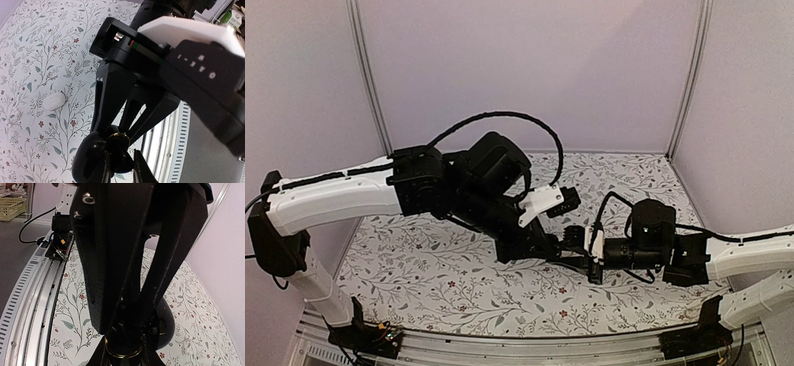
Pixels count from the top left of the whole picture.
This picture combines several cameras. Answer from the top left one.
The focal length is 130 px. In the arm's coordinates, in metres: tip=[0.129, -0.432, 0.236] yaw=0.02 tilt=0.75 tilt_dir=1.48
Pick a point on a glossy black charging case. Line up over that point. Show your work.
Glossy black charging case: pixel (89, 160)
Going straight down, the gripper lands at: (113, 137)
Gap right in the picture ≈ -0.024 m
Gap up in the picture ≈ -0.002 m
Picture right, in the arm's axes = (cos(yaw), sin(yaw)) = (cos(0.02), sin(0.02)) = (1.000, 0.020)
Picture up, in the arm's axes = (-sin(yaw), cos(yaw)) = (-0.020, 1.000)
Move = gap right × picture right + gap up × picture up = -0.024 × (1.000, 0.020) + (-0.002) × (-0.020, 1.000) = (-0.024, -0.002) m
Target = tip + move = (0.129, -0.432) + (-0.024, -0.002) = (0.105, -0.434) m
Length of the move = √((-0.024)² + (-0.002)²) = 0.024 m
Lined up before moving (within 0.02 m)? 0.024 ≥ 0.02, so no
